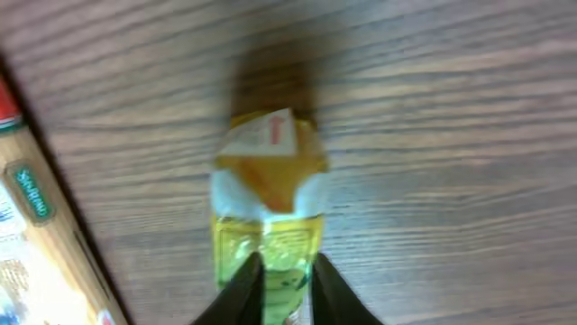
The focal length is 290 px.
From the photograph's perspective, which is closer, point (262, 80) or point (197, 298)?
point (262, 80)

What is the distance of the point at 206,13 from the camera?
0.405 feet

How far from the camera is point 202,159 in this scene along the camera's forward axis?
152mm

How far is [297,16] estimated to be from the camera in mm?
123

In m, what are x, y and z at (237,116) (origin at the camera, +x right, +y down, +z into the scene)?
(-0.023, -0.022, 0.142)

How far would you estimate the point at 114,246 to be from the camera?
0.180m

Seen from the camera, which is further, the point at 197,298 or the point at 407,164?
the point at 197,298

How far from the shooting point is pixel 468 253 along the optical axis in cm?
17.2

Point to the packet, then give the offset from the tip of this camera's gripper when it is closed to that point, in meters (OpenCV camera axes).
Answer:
[269,181], offset (-0.005, -0.029, -0.003)

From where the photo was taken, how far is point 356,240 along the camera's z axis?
171mm

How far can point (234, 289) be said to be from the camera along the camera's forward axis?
0.069 meters

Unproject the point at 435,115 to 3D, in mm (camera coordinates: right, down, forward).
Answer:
(71, -22, 138)

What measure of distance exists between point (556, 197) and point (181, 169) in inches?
7.87

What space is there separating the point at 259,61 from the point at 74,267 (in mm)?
154

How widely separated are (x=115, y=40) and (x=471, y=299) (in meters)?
0.250

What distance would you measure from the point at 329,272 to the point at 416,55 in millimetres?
102

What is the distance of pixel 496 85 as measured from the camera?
13.1 centimetres
